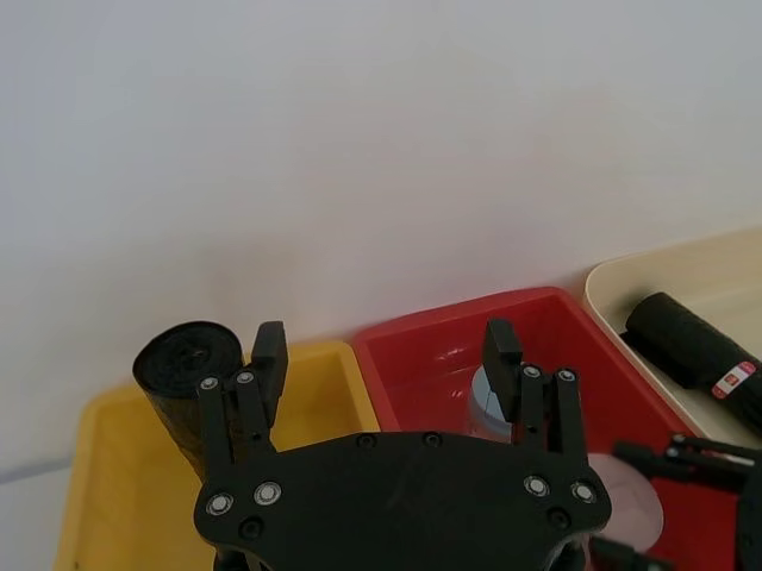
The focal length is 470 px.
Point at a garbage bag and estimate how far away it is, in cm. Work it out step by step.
Location: (693, 350)
Edges: (685, 388), (723, 334)
Span in the image = √((723 - 685)² + (388 - 334)²) = 66 px
Real span ≈ 5.3 cm
Depth = focal length × real span / span in the image = 470 × 5.3 / 66 = 37.7 cm
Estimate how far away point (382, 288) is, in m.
0.340
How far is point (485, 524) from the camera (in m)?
0.091
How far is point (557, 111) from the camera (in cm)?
28.9
